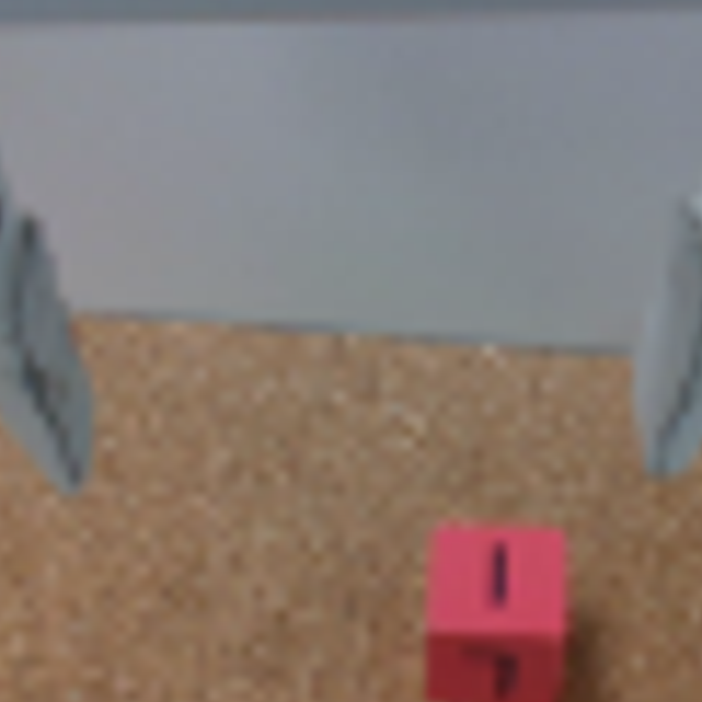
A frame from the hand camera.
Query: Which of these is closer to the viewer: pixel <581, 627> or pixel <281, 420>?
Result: Pixel <581, 627>.
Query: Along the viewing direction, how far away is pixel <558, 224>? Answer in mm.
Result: 389 millimeters.
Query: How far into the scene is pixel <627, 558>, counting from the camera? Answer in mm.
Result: 347 millimeters.
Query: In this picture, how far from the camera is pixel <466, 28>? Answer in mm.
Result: 355 millimeters.
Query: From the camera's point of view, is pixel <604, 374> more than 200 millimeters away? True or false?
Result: True.
